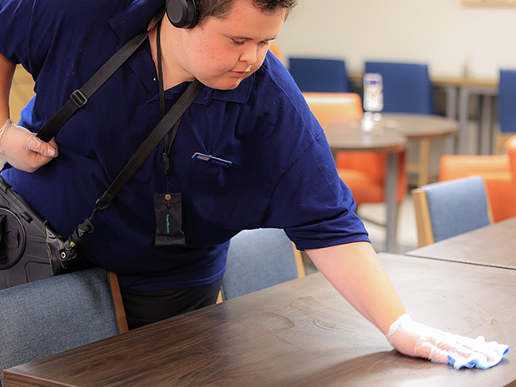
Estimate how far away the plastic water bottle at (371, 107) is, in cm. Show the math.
Edge pixels: (374, 73), (371, 133)
True size ~ 35.0 cm
Size in pixels = sqrt((374 - 371)**2 + (133 - 73)**2) = 60 px
Focal length ~ 810 px
Distance = focal length * true size / size in pixels = 810 * 35.0 / 60 = 472.5 cm
